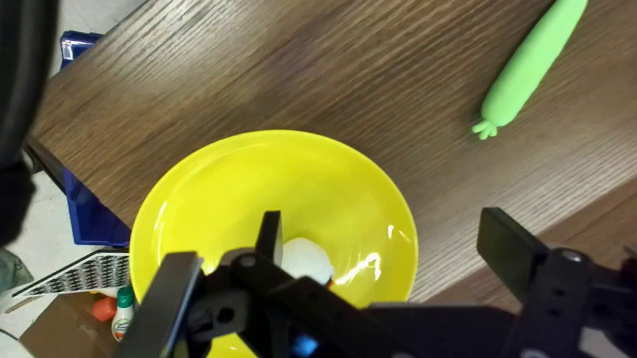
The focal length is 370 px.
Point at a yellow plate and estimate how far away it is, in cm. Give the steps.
Pixel: (290, 172)
Edges: (139, 212), (413, 221)
Apparent span = √((413 - 139)² + (221 - 212)²) = 274 px
True span ≈ 17.0 cm
Depth = focal length × true span / apparent span = 370 × 17.0 / 274 = 23.0 cm
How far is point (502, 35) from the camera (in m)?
0.224
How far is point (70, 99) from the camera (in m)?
0.207
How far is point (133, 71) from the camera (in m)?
0.207
